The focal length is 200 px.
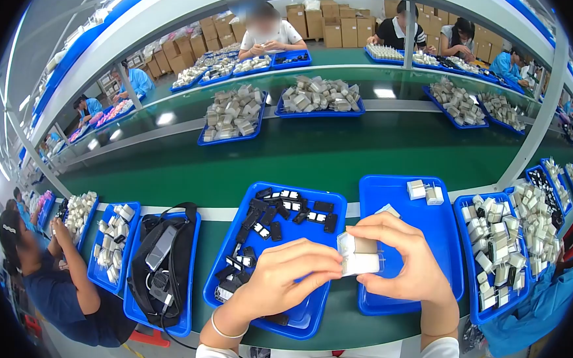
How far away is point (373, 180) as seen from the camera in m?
0.463

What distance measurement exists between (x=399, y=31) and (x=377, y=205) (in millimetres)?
1504

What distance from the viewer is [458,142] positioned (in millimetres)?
544

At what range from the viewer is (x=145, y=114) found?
1318 mm

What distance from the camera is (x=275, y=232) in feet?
1.477

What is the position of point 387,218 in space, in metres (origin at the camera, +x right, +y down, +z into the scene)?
(0.110, 0.044, 0.196)

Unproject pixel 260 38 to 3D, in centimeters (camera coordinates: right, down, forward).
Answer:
(-20.2, -106.8, 124.9)

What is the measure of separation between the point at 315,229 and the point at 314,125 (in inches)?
17.97

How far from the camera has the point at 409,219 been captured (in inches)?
16.30

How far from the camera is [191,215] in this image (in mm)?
483

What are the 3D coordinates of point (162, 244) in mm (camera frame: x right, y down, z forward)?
(-309, 165, 414)

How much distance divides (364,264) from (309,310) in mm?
221

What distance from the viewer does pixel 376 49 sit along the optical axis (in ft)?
3.325

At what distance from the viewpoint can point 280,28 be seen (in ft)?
4.066

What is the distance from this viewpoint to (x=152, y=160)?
2.819 ft
